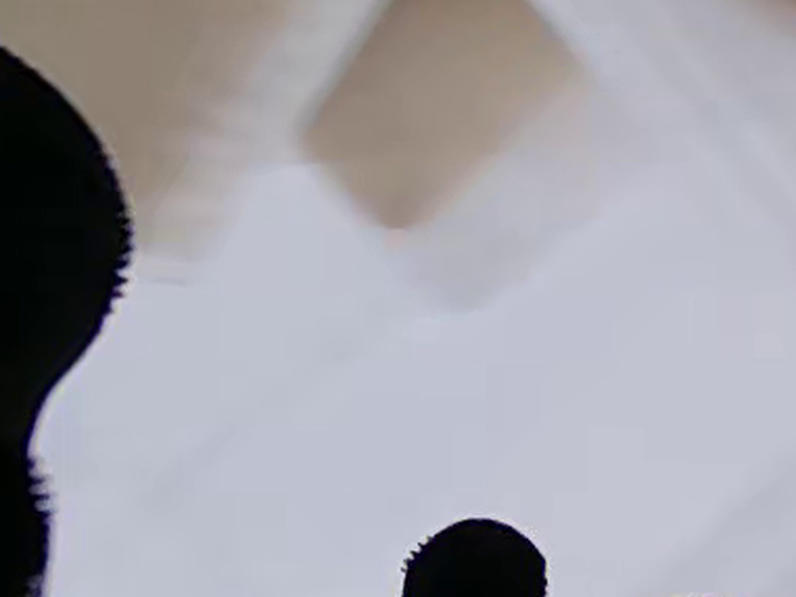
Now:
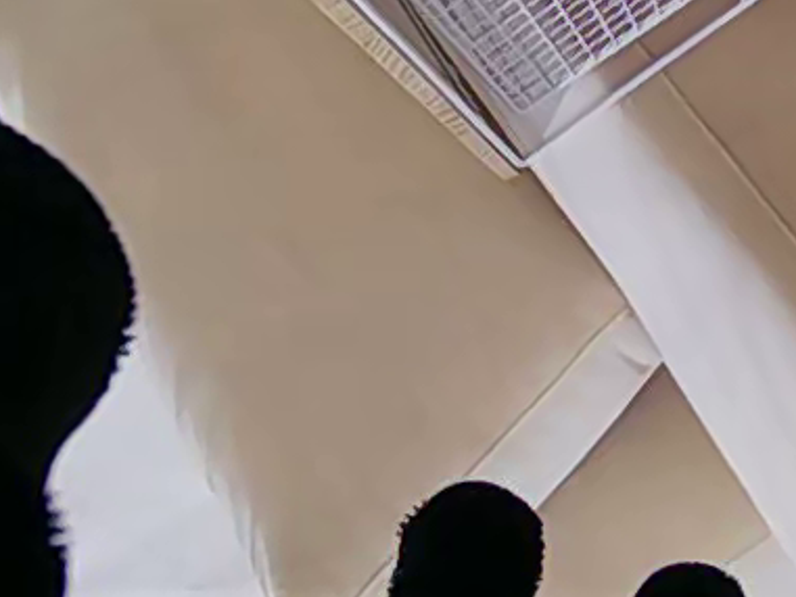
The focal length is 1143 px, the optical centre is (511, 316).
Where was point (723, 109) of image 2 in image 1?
out of view
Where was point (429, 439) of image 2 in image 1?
[200, 26]
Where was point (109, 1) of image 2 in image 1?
out of view
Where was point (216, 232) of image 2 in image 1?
out of view
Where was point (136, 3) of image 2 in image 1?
out of view
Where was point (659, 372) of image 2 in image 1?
out of view
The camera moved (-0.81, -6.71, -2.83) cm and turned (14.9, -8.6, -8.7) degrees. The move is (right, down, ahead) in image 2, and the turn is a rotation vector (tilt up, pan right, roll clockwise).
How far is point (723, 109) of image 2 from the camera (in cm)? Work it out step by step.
In image 1: out of view, so can't triangulate
Depth: about 52.9 cm
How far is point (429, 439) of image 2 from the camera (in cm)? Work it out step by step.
In image 1: (200, 26)
Lens distortion: small
Without the rotation = (200, 26) rotated by (-14.9, 8.6, 8.7) degrees = (408, 304)
Shift in y = 304 - 439 = -135 px
Pixels from centre = 304 - 316 = -12 px
Depth = (focal length * move down - pixels from centre * move ahead) / shift = (1143 * (-6.71) - (-12) * (-2.83)) / (-135) = (-7669.53 - 33.96) / (-135) = -7703.49 / (-135) = 57.1 cm
